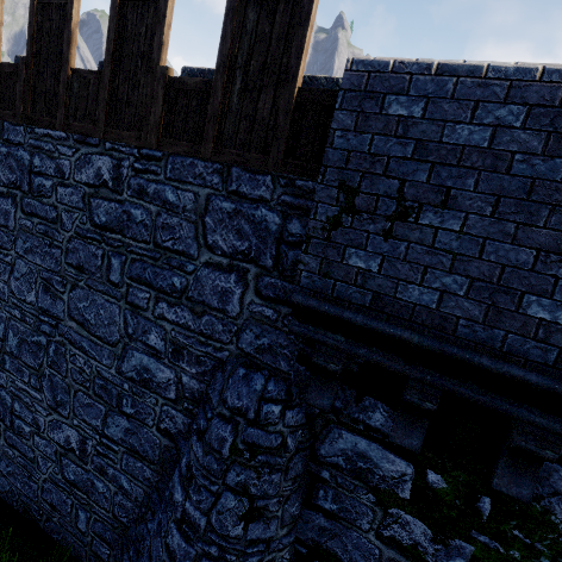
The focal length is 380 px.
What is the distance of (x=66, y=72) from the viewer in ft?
18.5

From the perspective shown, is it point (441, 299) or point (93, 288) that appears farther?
point (93, 288)

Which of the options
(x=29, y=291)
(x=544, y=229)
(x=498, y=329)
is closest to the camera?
(x=544, y=229)

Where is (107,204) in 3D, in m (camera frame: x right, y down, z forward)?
(-2.79, -1.24, 5.81)

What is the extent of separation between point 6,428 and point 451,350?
8.82 metres

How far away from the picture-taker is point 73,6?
5.40m

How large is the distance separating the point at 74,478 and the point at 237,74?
7.59m

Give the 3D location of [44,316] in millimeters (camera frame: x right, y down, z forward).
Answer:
(-4449, 654, 6800)

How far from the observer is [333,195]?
3.99 metres

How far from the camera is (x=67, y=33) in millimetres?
5516

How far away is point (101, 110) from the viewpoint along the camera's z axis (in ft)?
18.0

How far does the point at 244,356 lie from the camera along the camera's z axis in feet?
17.2

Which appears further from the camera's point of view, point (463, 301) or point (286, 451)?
point (286, 451)

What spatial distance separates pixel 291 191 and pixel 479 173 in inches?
78.7

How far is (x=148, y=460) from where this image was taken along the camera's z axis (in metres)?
6.26

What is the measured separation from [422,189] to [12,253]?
24.0ft

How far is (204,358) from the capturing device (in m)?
5.53

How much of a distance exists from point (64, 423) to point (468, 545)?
6.58 metres

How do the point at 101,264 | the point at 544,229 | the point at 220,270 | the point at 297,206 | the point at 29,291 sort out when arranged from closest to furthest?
the point at 544,229 < the point at 297,206 < the point at 220,270 < the point at 101,264 < the point at 29,291

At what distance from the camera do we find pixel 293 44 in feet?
14.0

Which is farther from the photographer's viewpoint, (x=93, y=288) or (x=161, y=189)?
(x=93, y=288)

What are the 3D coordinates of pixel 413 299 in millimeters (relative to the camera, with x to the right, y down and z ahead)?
(1266, 167, 3857)

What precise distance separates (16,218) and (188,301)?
4.17 metres
